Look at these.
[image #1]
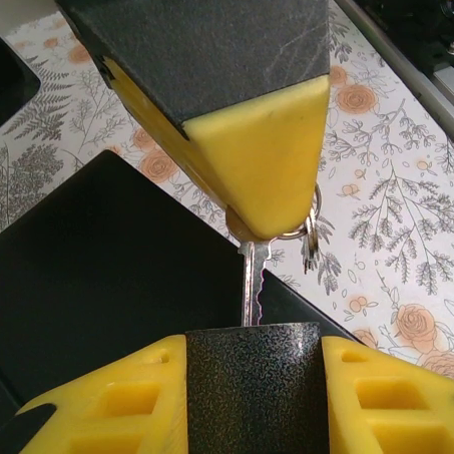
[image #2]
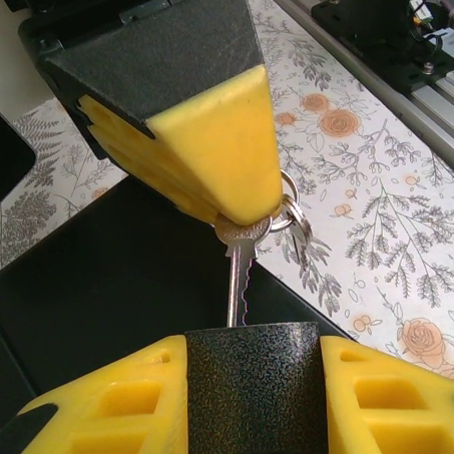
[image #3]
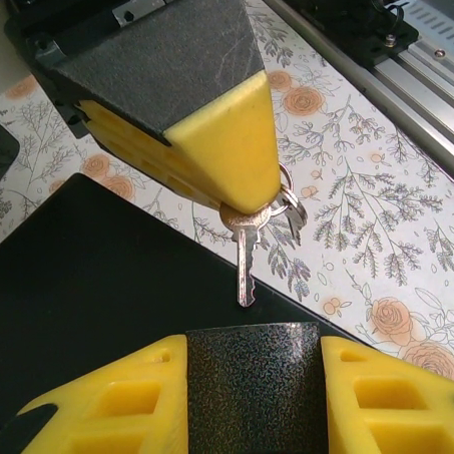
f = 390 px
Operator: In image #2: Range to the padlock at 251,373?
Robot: 8.3 cm
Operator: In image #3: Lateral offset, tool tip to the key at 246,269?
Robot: Left: 0.3 cm
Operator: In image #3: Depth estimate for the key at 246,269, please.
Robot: 10.3 cm
